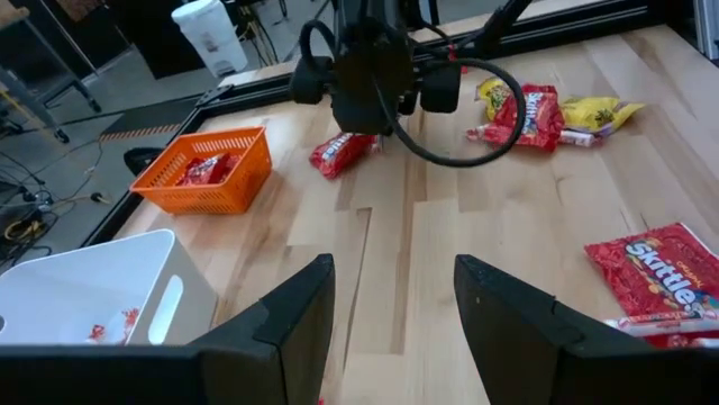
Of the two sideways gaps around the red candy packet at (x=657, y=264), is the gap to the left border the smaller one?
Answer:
no
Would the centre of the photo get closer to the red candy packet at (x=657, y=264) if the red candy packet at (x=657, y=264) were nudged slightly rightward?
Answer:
no
